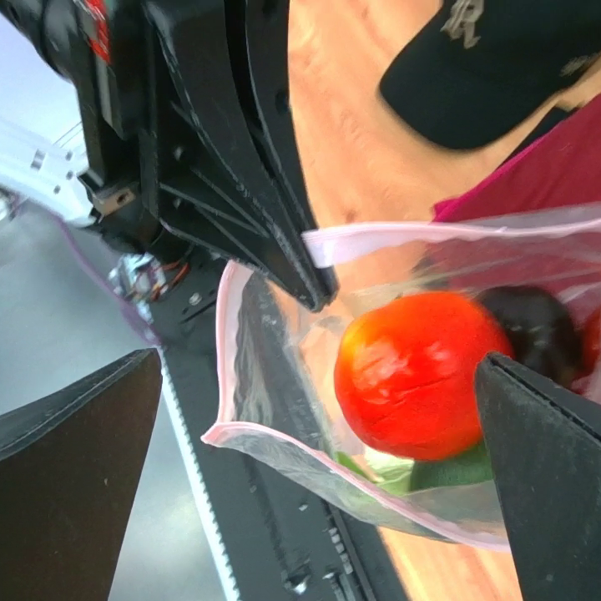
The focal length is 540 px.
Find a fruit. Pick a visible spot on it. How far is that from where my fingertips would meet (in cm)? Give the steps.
Where the fingertips would meet: pixel (313, 360), depth ≈ 14.9 cm
Fruit: pixel (532, 315), depth ≈ 28.2 cm
Ahead = object depth - fingertip depth = 28.2 - 14.9 = 13.3 cm
Right of the fingertips ≈ 11.4 cm
Down from the fingertips ≈ -0.8 cm
Straight-line distance = sqrt(ahead^2 + right^2 + down^2) = sqrt(13.3^2 + 11.4^2 + (-0.8)^2) = 17.5 cm
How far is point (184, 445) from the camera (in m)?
0.586
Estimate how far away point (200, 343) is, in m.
0.614
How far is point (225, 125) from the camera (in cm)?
17.7
